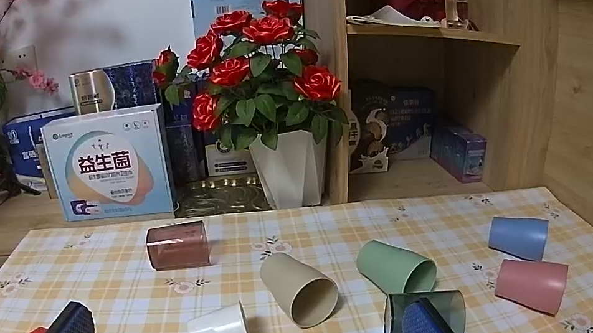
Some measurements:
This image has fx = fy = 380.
Question: To pick up the brown translucent cup @ (174, 246), how wide is it across? I need it in centimetres.
Answer: Approx. 9.8 centimetres.

Question: Which object has the greater depth, the pink cup @ (537, 286) or the brown translucent cup @ (174, 246)?
Answer: The brown translucent cup.

